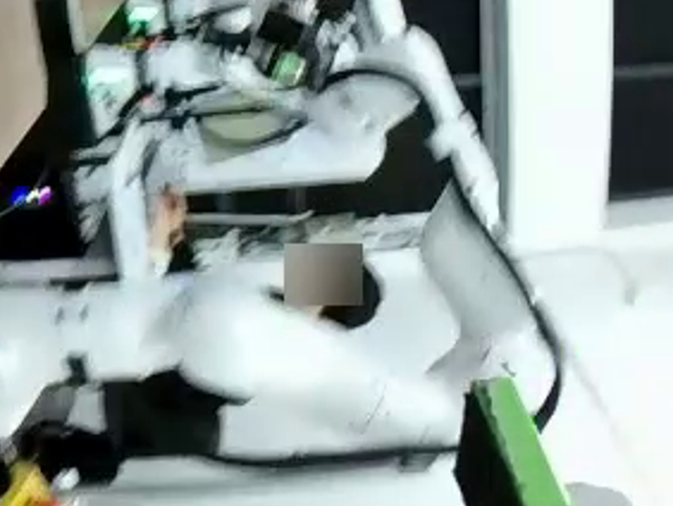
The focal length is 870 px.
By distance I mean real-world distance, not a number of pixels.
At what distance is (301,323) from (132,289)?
0.657 feet

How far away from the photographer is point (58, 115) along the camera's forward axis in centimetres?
190.8

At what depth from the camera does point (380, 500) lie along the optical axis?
3.643 meters

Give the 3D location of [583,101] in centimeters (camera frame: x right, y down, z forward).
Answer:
(153.4, -90.0, 513.2)

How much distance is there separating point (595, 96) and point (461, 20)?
0.961m

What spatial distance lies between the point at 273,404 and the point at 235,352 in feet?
0.243

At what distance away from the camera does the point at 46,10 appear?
5.822 feet

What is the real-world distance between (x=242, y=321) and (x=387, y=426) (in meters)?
0.200

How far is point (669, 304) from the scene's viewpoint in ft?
15.814

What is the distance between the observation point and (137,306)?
96.0cm

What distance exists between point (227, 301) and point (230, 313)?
1.6 centimetres

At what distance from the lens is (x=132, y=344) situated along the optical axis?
95.2 centimetres

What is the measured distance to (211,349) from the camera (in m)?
0.917

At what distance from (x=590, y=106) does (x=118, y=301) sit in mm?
4669

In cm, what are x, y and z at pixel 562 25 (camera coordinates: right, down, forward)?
(135.8, -131.4, 488.8)

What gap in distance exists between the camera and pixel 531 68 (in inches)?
196.44

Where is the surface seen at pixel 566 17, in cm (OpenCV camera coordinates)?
(138.6, -135.4, 487.2)

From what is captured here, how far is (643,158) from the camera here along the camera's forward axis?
5.514 meters
